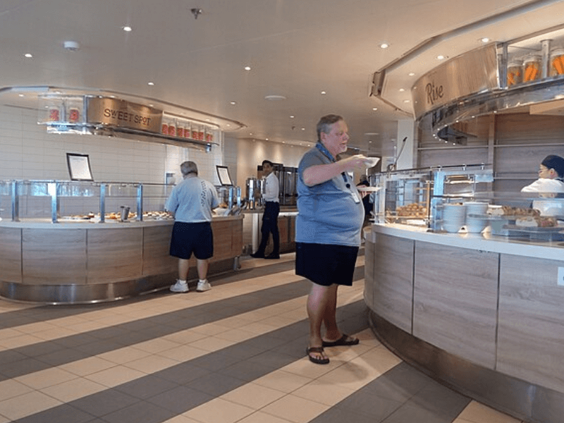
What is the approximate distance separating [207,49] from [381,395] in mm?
3367

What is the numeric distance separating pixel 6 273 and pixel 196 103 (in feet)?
11.8

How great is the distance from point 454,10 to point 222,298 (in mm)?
3766

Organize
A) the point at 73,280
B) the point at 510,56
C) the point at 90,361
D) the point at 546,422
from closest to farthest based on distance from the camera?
the point at 546,422, the point at 90,361, the point at 510,56, the point at 73,280

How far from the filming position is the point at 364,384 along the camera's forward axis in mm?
3178

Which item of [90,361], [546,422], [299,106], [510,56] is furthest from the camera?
[299,106]

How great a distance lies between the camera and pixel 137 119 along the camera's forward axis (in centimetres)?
743

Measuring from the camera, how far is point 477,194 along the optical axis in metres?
3.35

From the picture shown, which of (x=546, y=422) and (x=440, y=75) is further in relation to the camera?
(x=440, y=75)

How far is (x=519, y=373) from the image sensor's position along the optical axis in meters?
2.72

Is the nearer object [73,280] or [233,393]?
[233,393]

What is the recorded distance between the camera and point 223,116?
29.2 ft

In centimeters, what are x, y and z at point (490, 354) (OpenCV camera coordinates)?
(118, 81, 284)

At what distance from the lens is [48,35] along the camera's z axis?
4256 mm

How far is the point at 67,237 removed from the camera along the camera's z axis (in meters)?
5.33

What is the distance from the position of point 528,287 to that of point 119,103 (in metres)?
6.03

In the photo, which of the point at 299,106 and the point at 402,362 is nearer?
the point at 402,362

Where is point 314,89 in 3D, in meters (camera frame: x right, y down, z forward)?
(0.42, -1.57, 6.42)

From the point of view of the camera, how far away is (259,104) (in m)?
7.61

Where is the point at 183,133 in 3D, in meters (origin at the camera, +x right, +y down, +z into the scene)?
(-1.69, -1.34, 8.52)

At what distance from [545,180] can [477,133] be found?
3.43m

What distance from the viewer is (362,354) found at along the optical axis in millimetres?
3783

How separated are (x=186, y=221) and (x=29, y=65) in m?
2.39
